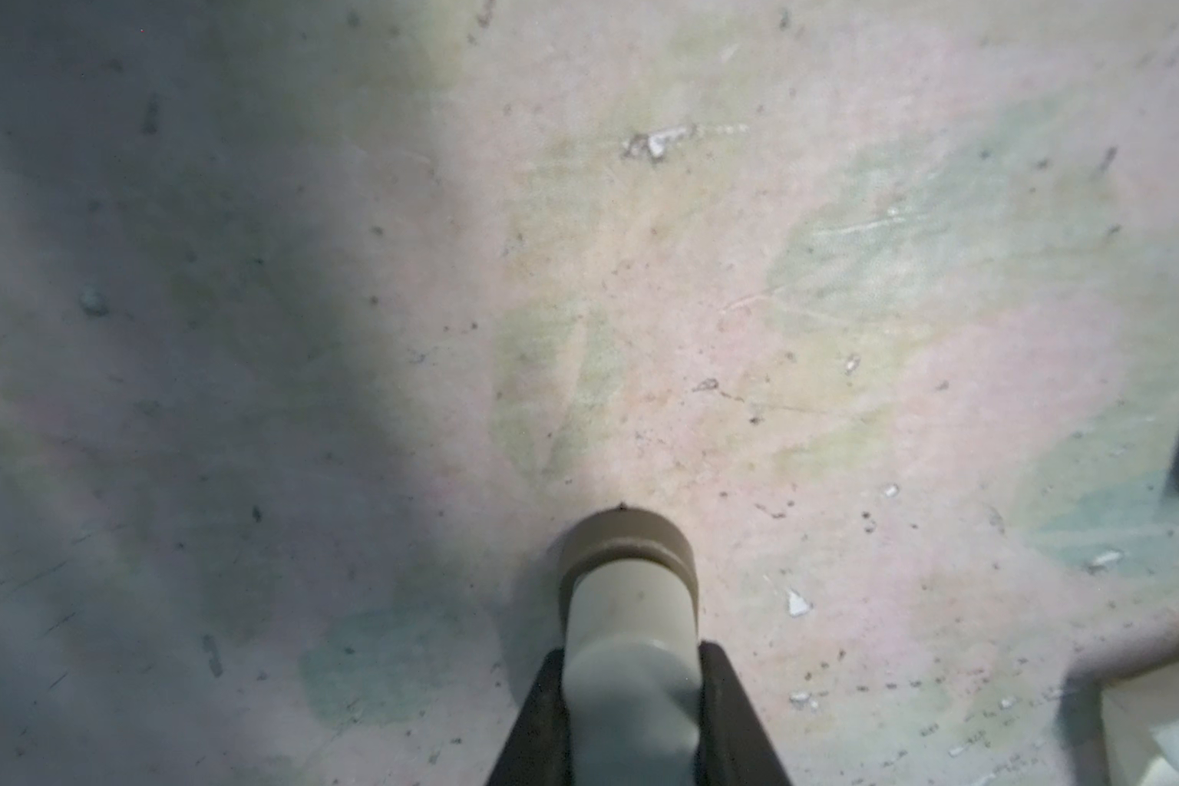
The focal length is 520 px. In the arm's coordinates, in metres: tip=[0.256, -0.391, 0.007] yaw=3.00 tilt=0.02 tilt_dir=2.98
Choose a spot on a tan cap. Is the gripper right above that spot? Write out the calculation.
Tan cap: pixel (628, 583)
Spot straight below the gripper: (626, 668)
Offset right in the picture ≈ 0.000 m
Offset up in the picture ≈ 0.021 m
Picture right, in the arm's axes = (cos(yaw), sin(yaw)) = (cos(3.00), sin(3.00)) = (-0.990, 0.141)
Picture up, in the arm's axes = (-sin(yaw), cos(yaw)) = (-0.141, -0.990)
Move = offset right * picture right + offset up * picture up = 0.000 * (-0.990, 0.141) + 0.021 * (-0.141, -0.990) = (-0.003, -0.021) m
Goal = tip + move = (0.256, -0.391) + (-0.003, -0.021) = (0.253, -0.412) m
Distance to move = sqrt((-0.003)^2 + (-0.021)^2) = 0.021 m
Lined up (within 0.02 m)? 0.021 >= 0.02, so no
